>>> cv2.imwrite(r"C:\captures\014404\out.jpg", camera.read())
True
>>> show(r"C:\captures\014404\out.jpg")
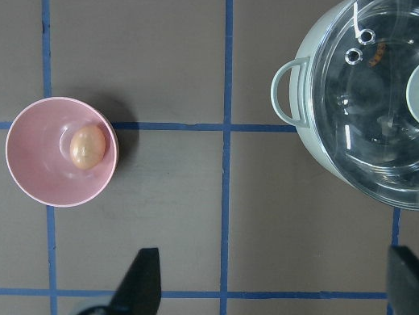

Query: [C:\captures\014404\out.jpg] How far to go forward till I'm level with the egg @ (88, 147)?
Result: 31.1 cm forward.
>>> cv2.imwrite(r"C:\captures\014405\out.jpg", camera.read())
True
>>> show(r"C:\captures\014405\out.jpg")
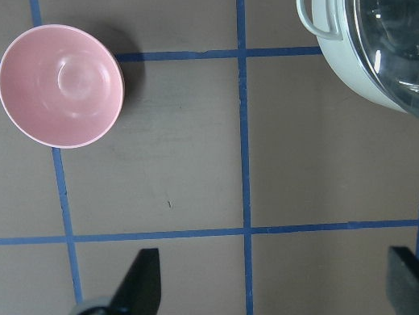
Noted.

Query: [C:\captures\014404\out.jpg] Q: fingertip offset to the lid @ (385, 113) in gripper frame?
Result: Travel 16.4 cm right, 3.7 cm up and 30.4 cm forward.
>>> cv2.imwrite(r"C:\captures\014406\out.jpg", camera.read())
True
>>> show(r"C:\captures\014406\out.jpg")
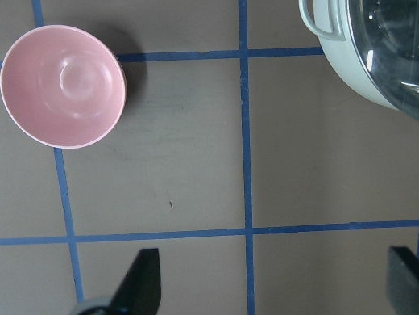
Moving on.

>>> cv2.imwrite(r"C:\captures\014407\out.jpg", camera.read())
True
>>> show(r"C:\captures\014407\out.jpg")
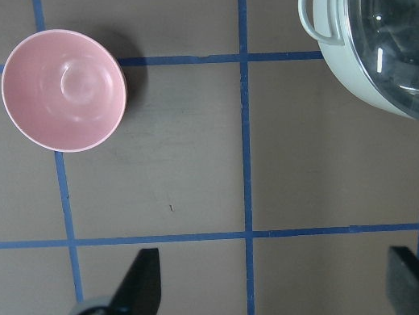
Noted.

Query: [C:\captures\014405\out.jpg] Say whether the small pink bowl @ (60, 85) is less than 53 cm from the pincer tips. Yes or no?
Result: yes
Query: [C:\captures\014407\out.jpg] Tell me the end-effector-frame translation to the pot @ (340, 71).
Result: 9.0 cm right, 8.5 cm up and 23.7 cm forward in the hand's frame.
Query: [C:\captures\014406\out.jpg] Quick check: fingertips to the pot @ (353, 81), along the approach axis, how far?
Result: 23.4 cm from the fingertips.
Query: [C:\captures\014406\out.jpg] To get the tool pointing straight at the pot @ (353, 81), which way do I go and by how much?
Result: That's 10.2 cm right and 7.6 cm up.
